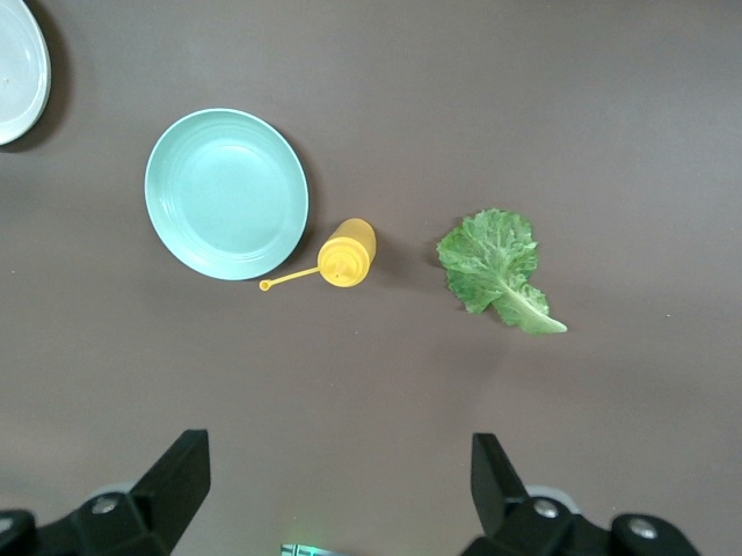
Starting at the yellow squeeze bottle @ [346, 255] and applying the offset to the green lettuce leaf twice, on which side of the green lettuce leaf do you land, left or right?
right
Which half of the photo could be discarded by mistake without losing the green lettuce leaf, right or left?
left
